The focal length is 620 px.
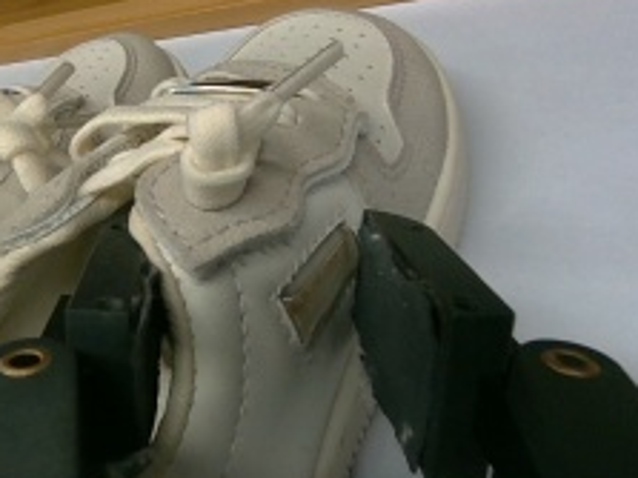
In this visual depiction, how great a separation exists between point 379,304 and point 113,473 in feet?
0.14

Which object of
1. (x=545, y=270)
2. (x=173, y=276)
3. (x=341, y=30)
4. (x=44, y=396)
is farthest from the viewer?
(x=341, y=30)

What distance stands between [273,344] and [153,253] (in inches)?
0.82

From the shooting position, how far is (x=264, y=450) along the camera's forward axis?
85 mm

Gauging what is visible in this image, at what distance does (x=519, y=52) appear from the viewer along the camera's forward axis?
0.18m

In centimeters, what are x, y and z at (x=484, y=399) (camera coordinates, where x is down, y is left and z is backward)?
(1.8, -1.8, -7.4)

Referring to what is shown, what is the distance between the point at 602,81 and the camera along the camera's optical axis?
0.16 meters

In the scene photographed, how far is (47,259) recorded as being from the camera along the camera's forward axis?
106 millimetres

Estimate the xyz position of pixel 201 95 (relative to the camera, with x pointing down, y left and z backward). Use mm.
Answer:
(-29, 23, -122)

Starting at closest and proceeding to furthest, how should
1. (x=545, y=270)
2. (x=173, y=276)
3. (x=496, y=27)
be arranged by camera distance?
1. (x=173, y=276)
2. (x=545, y=270)
3. (x=496, y=27)

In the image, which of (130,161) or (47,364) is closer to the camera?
(47,364)

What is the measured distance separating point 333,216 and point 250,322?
2.4cm

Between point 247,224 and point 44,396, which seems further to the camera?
point 247,224

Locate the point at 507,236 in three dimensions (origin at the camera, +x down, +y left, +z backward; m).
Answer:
(-0.001, -0.040, -0.145)

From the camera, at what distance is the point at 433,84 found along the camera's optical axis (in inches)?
5.76

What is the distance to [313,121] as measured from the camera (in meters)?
0.11

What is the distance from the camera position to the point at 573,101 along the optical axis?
16.3 cm

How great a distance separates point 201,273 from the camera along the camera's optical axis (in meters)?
0.08

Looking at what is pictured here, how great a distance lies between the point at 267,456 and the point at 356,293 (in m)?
0.03

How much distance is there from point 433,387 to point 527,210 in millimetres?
84

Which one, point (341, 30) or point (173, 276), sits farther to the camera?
point (341, 30)

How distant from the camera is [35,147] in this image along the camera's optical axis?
12.3cm
